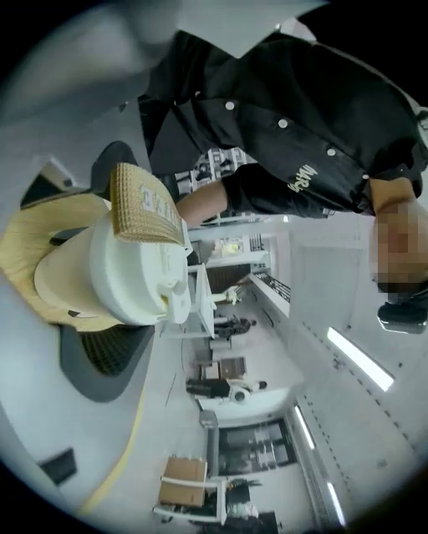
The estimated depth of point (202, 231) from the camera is 2.70 m.
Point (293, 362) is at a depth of 2.77 m.
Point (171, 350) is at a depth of 1.89 m.
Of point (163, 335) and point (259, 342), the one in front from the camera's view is point (163, 335).
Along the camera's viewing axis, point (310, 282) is 2.50 m out.
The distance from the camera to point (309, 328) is 2.50 m.
